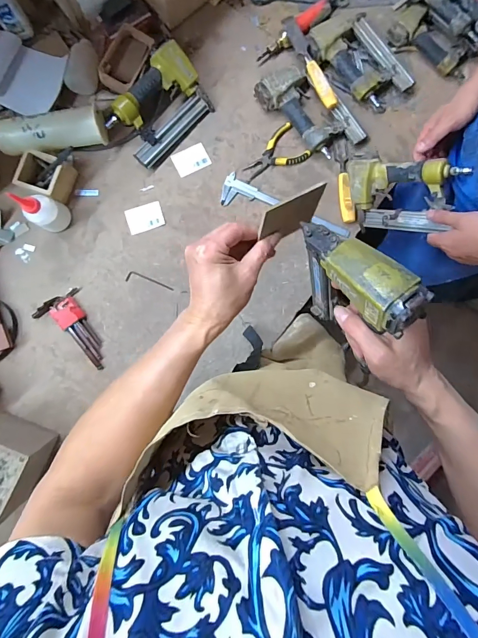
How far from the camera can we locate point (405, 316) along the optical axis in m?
0.306

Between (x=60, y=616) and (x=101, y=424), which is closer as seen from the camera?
(x=60, y=616)

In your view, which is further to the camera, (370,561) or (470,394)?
(470,394)

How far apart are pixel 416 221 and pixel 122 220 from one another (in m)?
0.606

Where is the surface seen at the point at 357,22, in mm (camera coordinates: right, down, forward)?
(295, -741, 771)

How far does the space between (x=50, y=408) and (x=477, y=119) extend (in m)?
0.981

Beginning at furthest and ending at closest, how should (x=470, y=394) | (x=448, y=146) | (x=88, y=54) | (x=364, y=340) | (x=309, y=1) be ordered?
1. (x=470, y=394)
2. (x=309, y=1)
3. (x=88, y=54)
4. (x=448, y=146)
5. (x=364, y=340)

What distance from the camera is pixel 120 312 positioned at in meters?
0.796

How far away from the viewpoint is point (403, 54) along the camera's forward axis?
82.5 cm

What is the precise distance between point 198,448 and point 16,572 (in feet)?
0.507

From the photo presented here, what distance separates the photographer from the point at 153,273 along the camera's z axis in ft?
2.626

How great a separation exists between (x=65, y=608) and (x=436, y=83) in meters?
1.145

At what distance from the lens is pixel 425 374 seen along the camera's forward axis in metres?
0.400

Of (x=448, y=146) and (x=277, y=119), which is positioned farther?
(x=277, y=119)

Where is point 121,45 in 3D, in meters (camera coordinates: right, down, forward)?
(-0.275, -0.644, 0.743)

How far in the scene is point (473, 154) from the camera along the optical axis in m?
0.536

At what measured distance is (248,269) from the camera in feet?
1.349

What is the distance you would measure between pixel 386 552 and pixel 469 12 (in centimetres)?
113.5

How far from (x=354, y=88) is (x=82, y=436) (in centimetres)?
87.9

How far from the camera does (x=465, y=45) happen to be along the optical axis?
79.0 centimetres

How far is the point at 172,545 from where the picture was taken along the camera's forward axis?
25.8 centimetres

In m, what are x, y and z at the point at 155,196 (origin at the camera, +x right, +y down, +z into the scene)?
(-0.189, -0.288, 0.781)

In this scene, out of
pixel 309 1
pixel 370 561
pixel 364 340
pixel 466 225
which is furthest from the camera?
pixel 309 1
